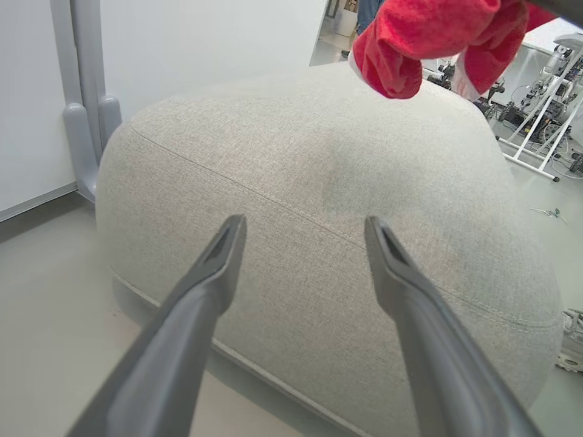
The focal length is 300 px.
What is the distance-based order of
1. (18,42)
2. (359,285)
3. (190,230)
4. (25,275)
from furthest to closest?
(25,275) > (18,42) > (190,230) > (359,285)

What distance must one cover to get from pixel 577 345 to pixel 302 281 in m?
0.726

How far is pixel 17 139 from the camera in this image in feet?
1.498

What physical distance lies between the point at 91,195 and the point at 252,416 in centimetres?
49.5

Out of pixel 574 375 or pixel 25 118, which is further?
pixel 574 375

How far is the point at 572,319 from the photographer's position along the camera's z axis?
631 millimetres

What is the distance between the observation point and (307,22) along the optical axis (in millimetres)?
1104

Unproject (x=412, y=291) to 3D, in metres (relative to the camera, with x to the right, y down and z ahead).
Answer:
(0.032, 0.019, 0.077)

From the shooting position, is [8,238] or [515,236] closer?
[515,236]

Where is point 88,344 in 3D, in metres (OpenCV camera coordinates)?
(-0.300, 0.187, 0.442)

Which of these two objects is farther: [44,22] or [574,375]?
[574,375]

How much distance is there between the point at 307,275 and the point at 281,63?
1.026m

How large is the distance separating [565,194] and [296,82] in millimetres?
2090

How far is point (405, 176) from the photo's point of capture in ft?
1.066

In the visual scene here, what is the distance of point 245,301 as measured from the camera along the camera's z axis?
0.309m

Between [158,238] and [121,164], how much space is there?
0.092m

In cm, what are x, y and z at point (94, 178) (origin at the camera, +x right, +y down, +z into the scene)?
(-38.9, -8.0, 58.4)

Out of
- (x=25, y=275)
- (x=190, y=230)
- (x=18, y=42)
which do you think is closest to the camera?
(x=190, y=230)

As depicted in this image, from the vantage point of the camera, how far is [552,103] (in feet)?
7.702

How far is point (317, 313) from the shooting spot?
0.907 feet

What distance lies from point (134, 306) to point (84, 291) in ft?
0.290

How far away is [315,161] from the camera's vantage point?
1.028ft

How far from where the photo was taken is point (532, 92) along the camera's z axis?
8.443 feet
